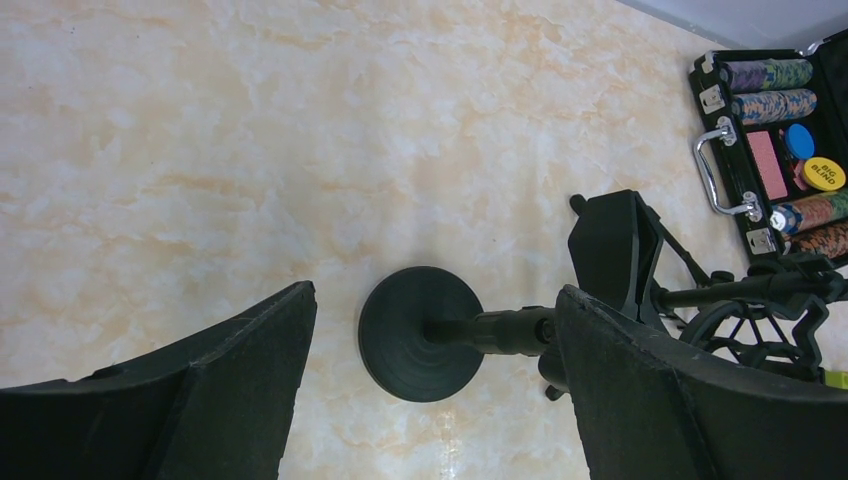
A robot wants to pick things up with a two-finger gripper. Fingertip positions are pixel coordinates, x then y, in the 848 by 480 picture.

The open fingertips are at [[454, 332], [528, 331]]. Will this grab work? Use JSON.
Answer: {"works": true}

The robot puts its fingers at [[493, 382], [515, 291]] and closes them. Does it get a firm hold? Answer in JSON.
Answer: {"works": true}

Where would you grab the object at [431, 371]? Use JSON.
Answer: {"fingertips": [[494, 293], [495, 373]]}

